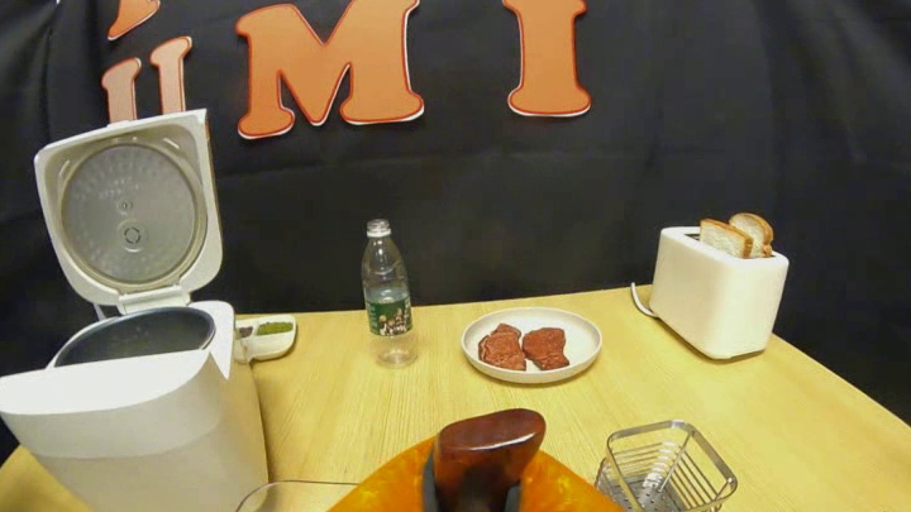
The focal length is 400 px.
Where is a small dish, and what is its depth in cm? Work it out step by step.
Location: (532, 317)
Opposite edges: (462, 345), (600, 345)
Apparent size = 600 - 462 = 138 px
Real size ≈ 19.1 cm
Depth = focal length * real size / apparent size = 400 * 19.1 / 138 = 55.4 cm
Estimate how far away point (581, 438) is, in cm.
33.7
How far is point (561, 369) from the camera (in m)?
0.437
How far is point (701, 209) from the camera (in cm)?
73.7
